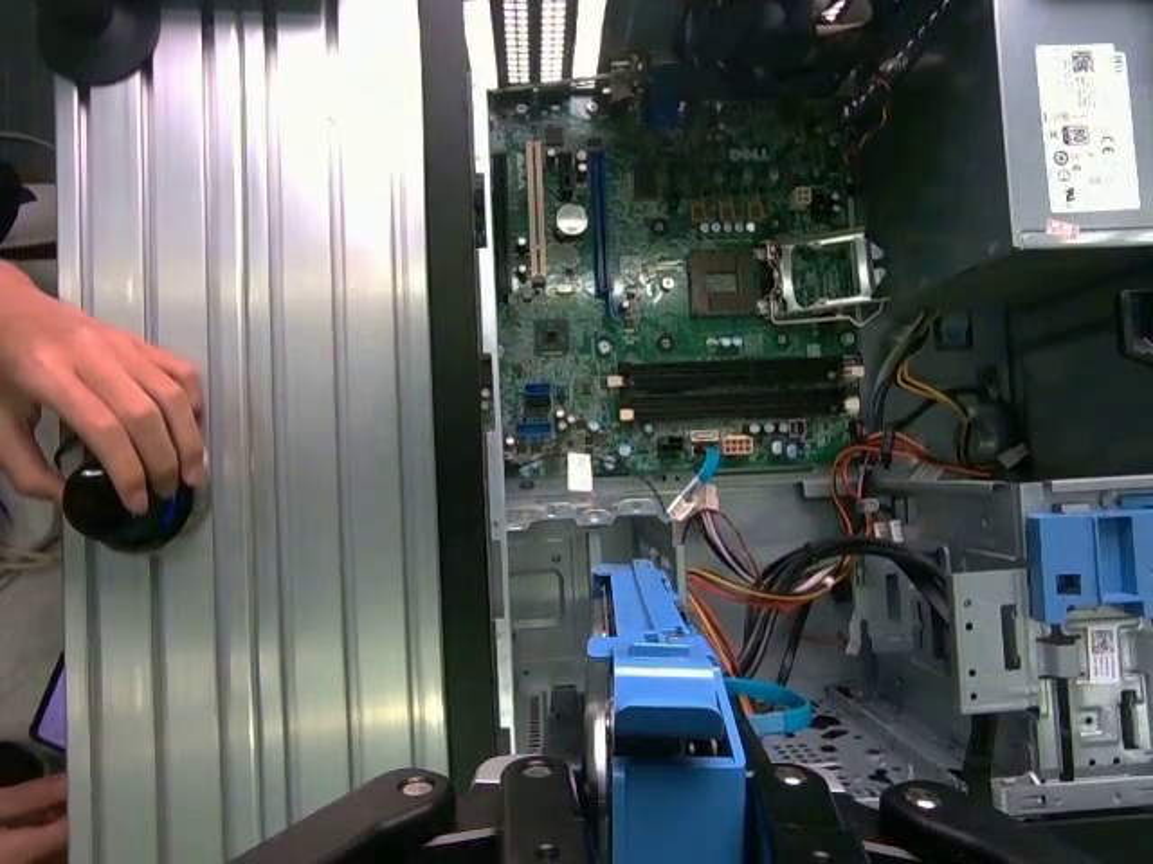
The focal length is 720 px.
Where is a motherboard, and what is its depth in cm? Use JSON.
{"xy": [687, 265], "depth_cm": 45.3}
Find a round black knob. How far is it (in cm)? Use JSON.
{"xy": [94, 512], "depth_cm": 39.5}
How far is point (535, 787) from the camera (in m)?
0.102
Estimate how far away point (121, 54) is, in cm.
45.4
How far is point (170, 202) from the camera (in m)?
0.458
